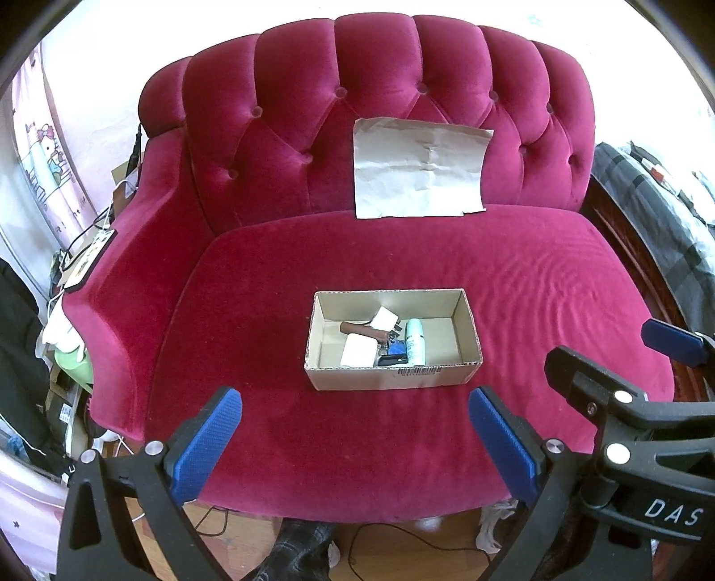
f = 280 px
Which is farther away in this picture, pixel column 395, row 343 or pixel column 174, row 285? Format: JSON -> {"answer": "pixel column 174, row 285"}
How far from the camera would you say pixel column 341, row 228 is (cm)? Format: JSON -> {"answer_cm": 57.3}
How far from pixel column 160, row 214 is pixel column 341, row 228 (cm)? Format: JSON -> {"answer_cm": 39.6}
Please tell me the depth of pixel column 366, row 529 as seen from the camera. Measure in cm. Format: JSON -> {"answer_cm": 51.0}
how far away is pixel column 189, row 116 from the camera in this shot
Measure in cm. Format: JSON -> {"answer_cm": 45.0}
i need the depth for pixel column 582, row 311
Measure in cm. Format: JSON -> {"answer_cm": 39.5}
